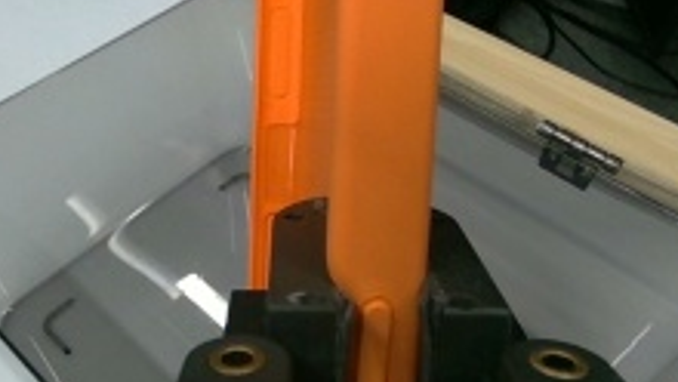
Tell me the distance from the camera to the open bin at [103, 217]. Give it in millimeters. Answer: 318 millimeters
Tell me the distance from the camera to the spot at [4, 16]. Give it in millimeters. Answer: 440 millimeters
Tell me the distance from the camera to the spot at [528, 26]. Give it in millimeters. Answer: 1675 millimeters
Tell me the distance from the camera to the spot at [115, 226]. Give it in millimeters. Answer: 326 millimeters
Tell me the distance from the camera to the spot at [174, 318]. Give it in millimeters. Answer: 294 millimeters
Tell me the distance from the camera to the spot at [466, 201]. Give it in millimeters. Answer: 348 millimeters
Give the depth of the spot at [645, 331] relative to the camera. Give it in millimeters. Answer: 305 millimeters
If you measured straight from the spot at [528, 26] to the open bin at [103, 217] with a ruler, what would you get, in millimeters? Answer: 1529 millimeters
